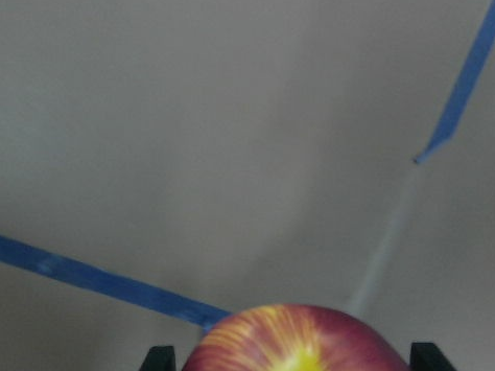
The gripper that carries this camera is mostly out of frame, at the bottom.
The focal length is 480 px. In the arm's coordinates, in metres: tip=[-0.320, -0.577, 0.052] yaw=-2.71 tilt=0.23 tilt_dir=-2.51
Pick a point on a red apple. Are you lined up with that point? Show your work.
Red apple: pixel (287, 370)
Where the gripper would land: (289, 362)
Offset right in the image ≈ -0.009 m
Offset up in the image ≈ 0.010 m
Image right, in the arm's axes = (cos(yaw), sin(yaw)) = (cos(-2.71), sin(-2.71)) = (-0.908, -0.418)
Image up, in the arm's axes = (-sin(yaw), cos(yaw)) = (0.418, -0.908)
Move = offset right × image right + offset up × image up = -0.009 × (-0.908, -0.418) + 0.010 × (0.418, -0.908) = (0.012, -0.005) m
Target = tip + move = (-0.320, -0.577) + (0.012, -0.005) = (-0.308, -0.582) m
Distance to move = √(0.012² + (-0.005)²) = 0.013 m
Lined up (within 0.02 m)? 0.013 < 0.02, so yes
